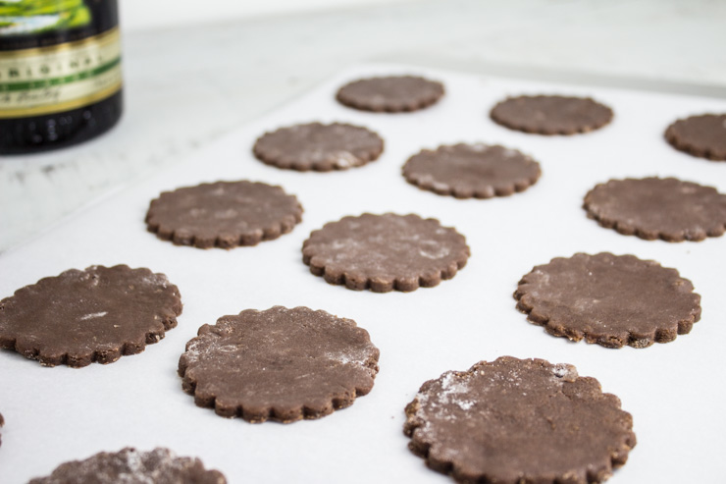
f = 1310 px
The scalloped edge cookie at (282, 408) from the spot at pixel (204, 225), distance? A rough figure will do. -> 128 millimeters.
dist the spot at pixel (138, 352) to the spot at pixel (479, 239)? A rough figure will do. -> 140 millimeters.
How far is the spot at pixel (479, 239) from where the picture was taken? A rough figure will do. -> 482 millimeters.
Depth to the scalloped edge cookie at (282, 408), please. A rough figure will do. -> 372 millimeters.
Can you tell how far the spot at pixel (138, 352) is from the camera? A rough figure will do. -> 405 millimeters.
